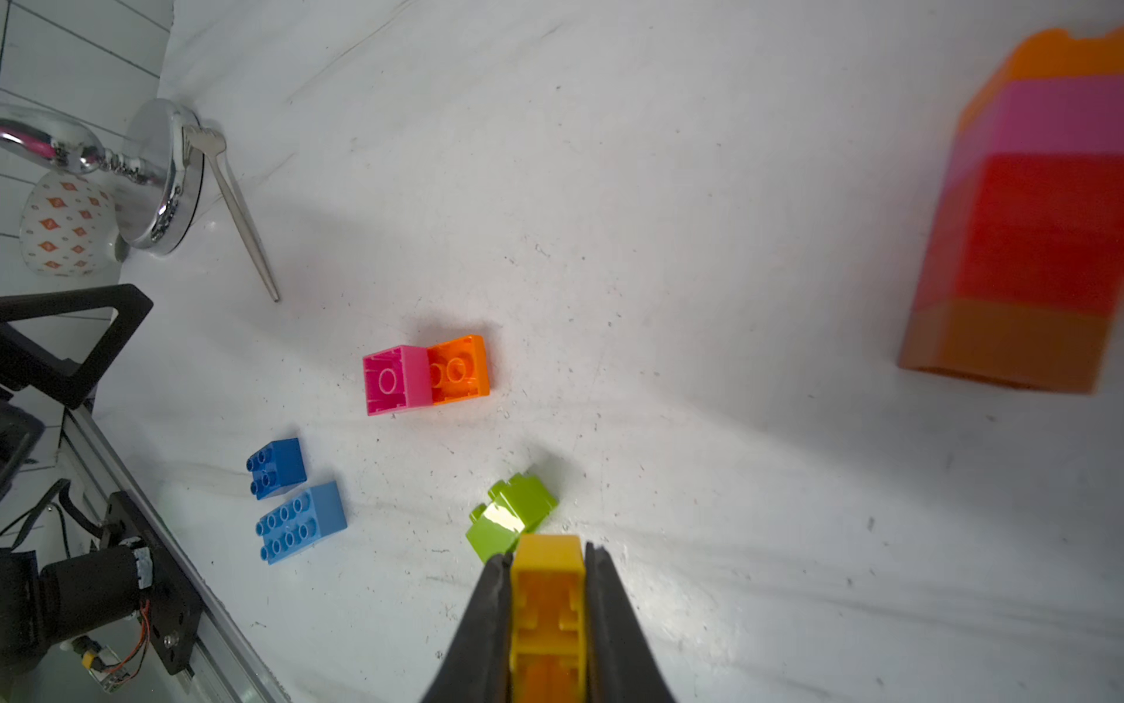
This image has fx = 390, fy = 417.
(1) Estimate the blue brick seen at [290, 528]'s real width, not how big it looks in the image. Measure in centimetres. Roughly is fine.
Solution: 3
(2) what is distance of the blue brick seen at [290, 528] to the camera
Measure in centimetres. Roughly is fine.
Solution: 27
